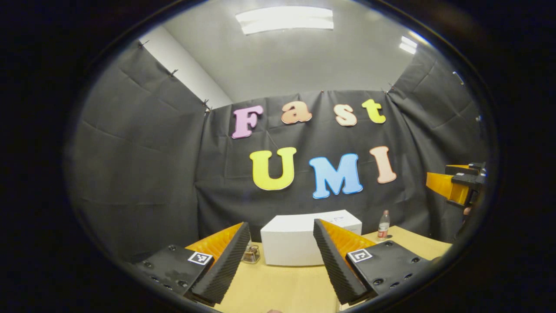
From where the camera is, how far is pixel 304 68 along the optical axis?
6.589ft

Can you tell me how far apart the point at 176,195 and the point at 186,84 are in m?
1.828

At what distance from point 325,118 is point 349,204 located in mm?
786

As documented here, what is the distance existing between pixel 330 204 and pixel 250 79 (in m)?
2.731

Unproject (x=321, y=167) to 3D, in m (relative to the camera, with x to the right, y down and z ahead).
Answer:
(0.306, 0.070, 0.949)

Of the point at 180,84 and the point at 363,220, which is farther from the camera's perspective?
the point at 180,84

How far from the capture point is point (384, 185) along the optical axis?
0.786 meters

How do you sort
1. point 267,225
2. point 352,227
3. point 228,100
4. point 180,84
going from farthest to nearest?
1. point 228,100
2. point 180,84
3. point 267,225
4. point 352,227

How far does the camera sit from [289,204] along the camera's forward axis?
2.952 feet

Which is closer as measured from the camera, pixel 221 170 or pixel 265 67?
pixel 221 170

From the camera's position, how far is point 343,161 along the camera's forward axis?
930mm

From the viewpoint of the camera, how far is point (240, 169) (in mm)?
1035

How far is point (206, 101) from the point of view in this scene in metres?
1.406

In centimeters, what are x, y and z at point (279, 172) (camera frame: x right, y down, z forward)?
(1.4, 11.7, 98.6)

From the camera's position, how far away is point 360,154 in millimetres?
920

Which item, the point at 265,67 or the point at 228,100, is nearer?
the point at 265,67

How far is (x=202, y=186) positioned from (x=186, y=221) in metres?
0.364

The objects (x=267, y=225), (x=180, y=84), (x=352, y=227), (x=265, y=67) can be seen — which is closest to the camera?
(x=352, y=227)

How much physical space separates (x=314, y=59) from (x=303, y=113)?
1686 millimetres

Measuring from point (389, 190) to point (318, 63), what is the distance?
95.62 inches

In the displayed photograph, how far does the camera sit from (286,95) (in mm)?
1266

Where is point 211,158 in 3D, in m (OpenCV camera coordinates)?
(-0.565, 0.005, 1.083)

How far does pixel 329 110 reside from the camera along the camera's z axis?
3.607 ft
